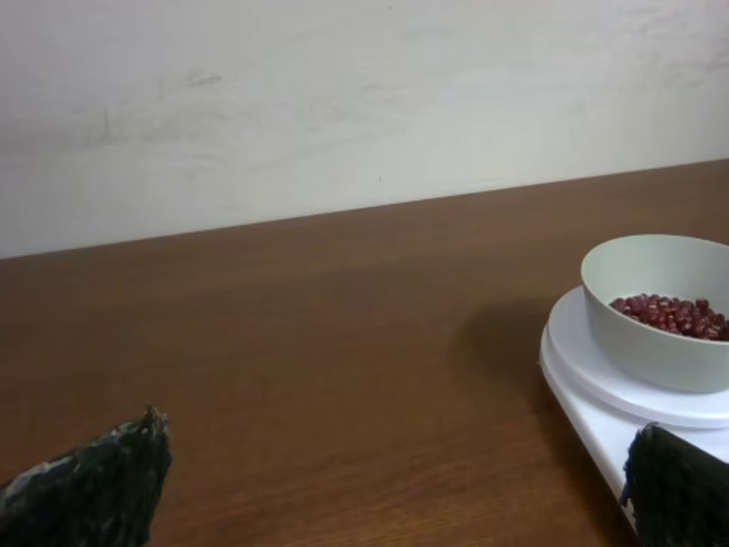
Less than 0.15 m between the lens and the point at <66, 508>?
Yes.

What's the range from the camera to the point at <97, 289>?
0.514 m.

